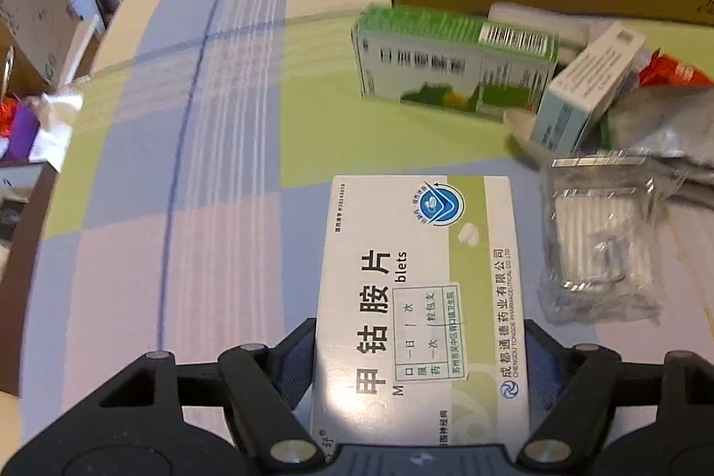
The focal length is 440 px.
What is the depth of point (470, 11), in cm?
31.4
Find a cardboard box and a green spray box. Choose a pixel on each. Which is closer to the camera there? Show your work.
Cardboard box: at (421, 356), depth ≈ 13.2 cm
Green spray box: at (460, 62), depth ≈ 22.8 cm
Depths: 13.2 < 22.8
Answer: cardboard box
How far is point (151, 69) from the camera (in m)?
0.299
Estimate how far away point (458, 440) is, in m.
0.121
